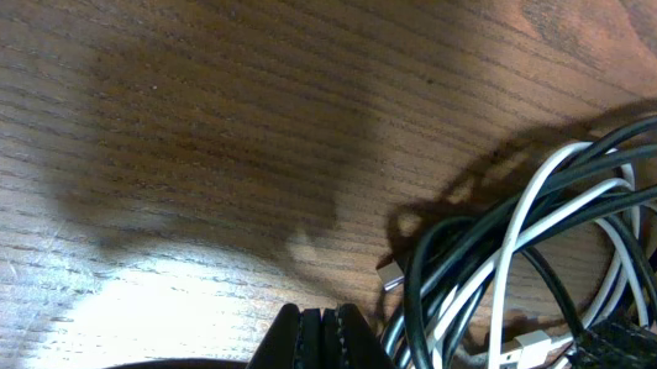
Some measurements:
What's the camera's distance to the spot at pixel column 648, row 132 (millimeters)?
I'd say 147 millimeters.
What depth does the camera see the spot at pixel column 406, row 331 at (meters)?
Approximately 0.116 meters.
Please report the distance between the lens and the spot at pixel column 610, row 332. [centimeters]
Estimated at 11.5 centimeters.
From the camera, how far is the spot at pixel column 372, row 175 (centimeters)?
Its depth is about 11.4 centimeters.
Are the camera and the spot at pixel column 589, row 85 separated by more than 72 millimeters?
yes
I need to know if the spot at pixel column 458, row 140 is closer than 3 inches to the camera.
no
